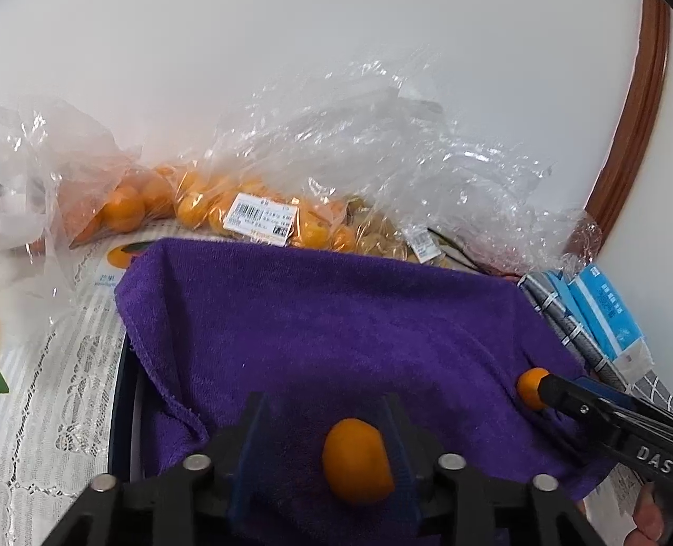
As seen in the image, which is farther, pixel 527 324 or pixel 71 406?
pixel 527 324

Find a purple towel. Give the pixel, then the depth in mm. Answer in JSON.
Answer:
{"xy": [329, 322], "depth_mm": 218}

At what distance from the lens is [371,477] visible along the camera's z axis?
0.108 meters

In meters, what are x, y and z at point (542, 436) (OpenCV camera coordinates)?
(0.156, 0.115, 0.182)

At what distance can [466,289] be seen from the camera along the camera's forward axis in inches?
11.09

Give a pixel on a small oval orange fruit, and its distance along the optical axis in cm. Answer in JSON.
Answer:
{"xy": [357, 461], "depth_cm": 11.2}

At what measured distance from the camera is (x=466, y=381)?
0.210 m

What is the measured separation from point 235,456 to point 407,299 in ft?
0.683

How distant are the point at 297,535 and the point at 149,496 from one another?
7.0cm

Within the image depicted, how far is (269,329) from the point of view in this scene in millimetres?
195

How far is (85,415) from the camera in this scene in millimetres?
110

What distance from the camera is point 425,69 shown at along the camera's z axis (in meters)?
0.331

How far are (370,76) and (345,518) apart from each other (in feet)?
1.305

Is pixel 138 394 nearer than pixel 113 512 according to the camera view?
No

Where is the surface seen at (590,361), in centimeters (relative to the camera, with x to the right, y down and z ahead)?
(25.2, 7.6, 23.8)

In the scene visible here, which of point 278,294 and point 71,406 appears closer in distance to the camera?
point 71,406

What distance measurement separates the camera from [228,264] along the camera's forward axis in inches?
7.79

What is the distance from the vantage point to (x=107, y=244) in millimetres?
218

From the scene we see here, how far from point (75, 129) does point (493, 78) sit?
46.9 cm
